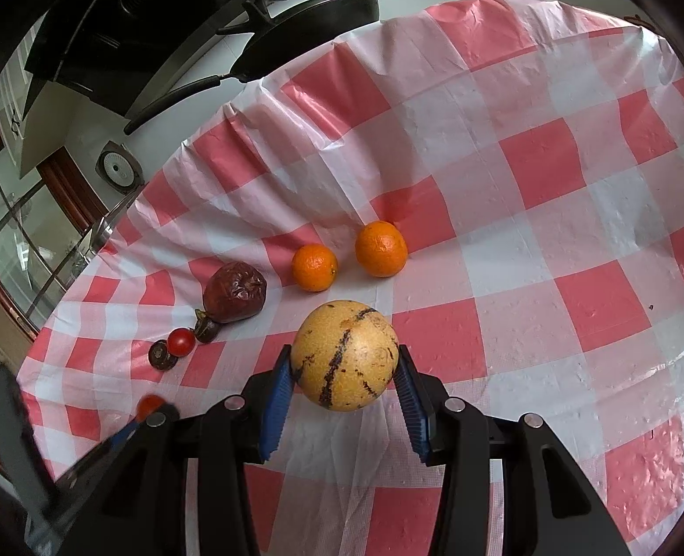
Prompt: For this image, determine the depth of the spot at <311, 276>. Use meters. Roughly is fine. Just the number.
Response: 0.22

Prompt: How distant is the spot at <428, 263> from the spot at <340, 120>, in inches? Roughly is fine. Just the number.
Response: 5

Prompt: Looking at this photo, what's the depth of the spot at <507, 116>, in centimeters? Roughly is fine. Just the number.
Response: 13

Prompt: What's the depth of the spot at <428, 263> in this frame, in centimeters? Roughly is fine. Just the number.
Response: 20

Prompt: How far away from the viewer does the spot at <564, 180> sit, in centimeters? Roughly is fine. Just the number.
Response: 13

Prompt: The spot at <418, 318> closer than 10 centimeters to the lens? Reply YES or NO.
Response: NO

